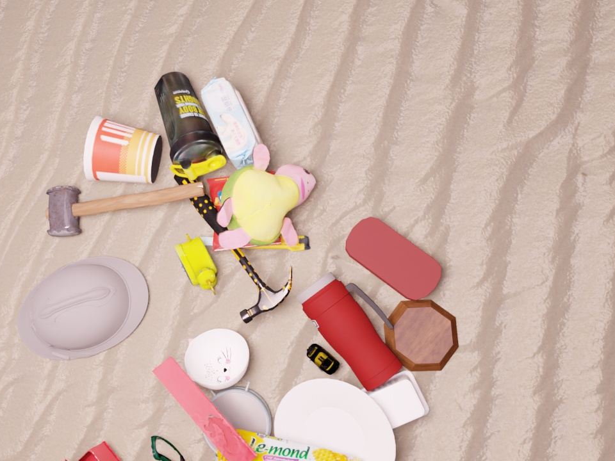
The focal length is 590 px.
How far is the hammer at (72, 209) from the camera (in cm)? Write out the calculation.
Edge pixels: (48, 197), (206, 193)
Real size parallel to the image plane ≈ 29.8 cm
Apparent size = √((206 - 48)² + (197 - 193)²) = 158 px
Distance = focal length × real size / apparent size = 590 × 29.8 / 158 = 111.3 cm
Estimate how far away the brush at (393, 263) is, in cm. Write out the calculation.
Edge pixels: (351, 229), (435, 288)
Real size parallel to the image plane ≈ 18.4 cm
Apparent size = √((435 - 351)² + (288 - 229)²) = 103 px
Distance = focal length × real size / apparent size = 590 × 18.4 / 103 = 105.4 cm
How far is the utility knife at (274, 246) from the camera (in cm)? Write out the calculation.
Edge pixels: (202, 242), (309, 243)
Real size parallel to the image plane ≈ 20.3 cm
Apparent size = √((309 - 202)² + (243 - 242)²) = 107 px
Distance = focal length × real size / apparent size = 590 × 20.3 / 107 = 111.9 cm
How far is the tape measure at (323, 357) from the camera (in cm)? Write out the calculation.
Edge pixels: (309, 346), (336, 370)
Real size parallel to the image plane ≈ 6.4 cm
Apparent size = √((336 - 309)² + (370 - 346)²) = 36 px
Distance = focal length × real size / apparent size = 590 × 6.4 / 36 = 104.9 cm
